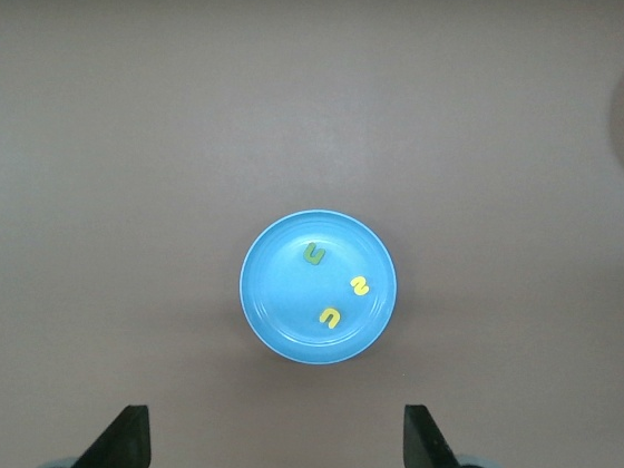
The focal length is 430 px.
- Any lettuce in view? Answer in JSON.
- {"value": false}
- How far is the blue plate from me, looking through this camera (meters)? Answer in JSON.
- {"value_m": 0.560}
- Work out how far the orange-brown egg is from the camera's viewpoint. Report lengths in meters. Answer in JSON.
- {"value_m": null}
